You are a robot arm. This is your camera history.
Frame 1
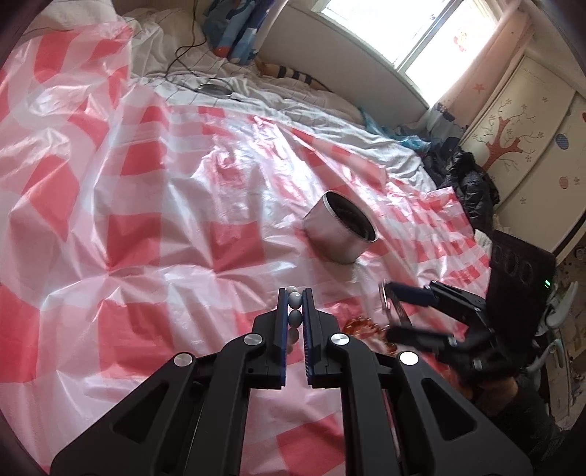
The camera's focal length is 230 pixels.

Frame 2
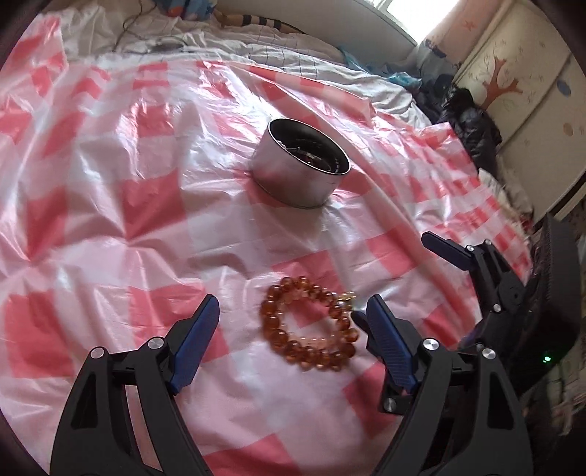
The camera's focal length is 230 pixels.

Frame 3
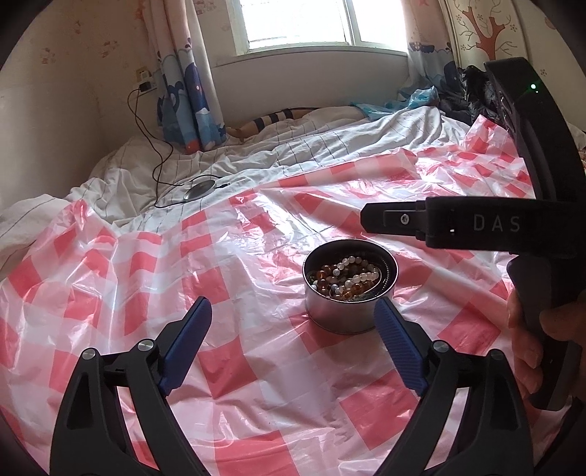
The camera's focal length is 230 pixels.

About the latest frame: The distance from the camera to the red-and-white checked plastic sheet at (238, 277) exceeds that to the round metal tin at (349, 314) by 89 mm.
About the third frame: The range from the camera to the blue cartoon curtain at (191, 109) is 703 mm.
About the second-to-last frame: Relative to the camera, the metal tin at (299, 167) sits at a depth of 190 mm.
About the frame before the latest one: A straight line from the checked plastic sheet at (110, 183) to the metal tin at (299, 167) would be 169 mm long.
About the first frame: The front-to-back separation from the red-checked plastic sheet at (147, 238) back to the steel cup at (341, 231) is 93 mm.
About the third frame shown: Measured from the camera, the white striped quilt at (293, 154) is 686 mm away.
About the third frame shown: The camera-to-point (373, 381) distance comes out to 155 mm.
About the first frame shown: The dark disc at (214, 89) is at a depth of 497 mm.
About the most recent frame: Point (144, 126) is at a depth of 753 mm.
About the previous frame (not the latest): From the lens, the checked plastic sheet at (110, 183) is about 143 mm away.
